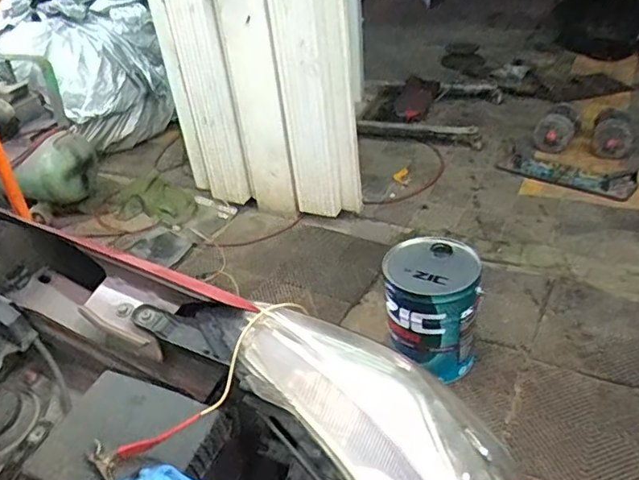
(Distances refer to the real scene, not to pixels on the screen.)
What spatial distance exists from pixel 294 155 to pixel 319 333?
198.3 centimetres

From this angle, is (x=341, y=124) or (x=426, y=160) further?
(x=426, y=160)

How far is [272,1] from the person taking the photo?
6.981 ft

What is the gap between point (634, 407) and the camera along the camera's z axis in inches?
62.28

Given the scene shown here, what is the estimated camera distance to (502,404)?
1.671m

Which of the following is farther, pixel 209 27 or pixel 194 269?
pixel 194 269

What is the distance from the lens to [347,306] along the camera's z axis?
83.69 inches

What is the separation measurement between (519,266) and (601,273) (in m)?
0.273

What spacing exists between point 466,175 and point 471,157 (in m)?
0.143

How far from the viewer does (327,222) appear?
2.663m

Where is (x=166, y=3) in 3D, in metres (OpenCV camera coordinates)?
(-0.615, -0.953, 2.295)

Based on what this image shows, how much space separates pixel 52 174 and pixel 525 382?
2.223 m

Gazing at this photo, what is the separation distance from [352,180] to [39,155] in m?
1.429

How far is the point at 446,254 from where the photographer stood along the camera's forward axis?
66.75 inches

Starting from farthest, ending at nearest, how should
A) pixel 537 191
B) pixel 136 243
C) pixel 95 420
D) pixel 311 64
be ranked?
pixel 136 243, pixel 537 191, pixel 311 64, pixel 95 420

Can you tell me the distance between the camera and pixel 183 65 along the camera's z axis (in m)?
2.498

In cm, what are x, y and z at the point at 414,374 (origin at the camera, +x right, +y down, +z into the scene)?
(9.0, 12.8, 54.2)

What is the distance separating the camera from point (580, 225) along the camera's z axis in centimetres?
219.2

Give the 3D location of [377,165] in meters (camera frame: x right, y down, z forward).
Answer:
(0.284, -0.367, 2.812)

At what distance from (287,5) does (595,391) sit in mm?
1658

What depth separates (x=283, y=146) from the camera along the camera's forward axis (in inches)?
98.29

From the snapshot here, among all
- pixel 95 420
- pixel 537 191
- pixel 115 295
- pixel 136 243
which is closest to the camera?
pixel 95 420

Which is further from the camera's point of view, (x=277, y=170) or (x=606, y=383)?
(x=277, y=170)
